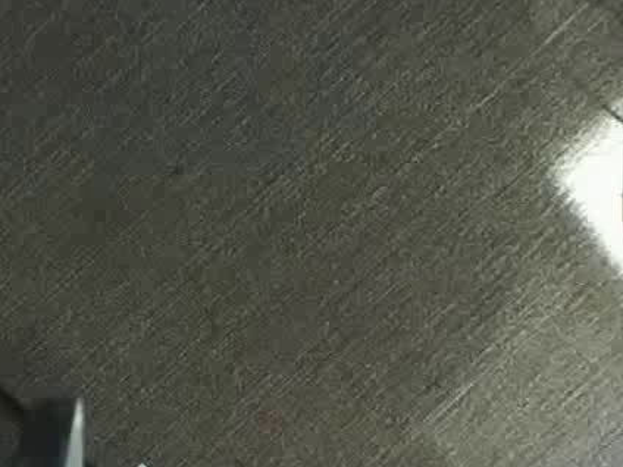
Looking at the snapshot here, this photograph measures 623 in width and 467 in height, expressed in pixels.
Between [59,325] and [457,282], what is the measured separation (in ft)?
1.703

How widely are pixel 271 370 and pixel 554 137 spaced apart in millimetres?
462

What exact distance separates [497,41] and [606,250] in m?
0.337

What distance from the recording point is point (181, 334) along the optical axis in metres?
1.311

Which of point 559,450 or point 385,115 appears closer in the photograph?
point 385,115

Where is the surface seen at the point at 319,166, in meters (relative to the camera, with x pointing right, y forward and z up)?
(0.007, 1.313, 0.080)

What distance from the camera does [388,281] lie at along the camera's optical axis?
139.2 centimetres

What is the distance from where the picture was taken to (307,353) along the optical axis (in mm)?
1382

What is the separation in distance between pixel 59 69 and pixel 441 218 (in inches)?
20.36

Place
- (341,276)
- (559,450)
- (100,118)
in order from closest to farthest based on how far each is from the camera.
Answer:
(100,118)
(341,276)
(559,450)

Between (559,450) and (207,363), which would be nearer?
(207,363)

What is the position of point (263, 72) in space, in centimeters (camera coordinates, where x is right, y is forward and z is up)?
(-5.7, 125.5, 18.5)

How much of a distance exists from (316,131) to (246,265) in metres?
0.181

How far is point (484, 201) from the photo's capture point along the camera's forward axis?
1410 mm

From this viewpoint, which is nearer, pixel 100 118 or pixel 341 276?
pixel 100 118

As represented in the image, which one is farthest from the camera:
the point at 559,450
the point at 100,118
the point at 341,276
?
the point at 559,450

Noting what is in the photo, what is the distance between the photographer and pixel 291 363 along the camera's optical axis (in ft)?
4.526

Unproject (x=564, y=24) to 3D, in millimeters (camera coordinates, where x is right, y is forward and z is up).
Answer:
(302, 1376, 253)

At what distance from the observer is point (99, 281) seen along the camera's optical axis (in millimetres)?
1252

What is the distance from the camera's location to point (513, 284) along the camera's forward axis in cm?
146.1

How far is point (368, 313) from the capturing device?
1.396m

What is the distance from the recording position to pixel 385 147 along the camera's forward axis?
1.336 meters

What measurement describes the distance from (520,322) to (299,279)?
1.075ft
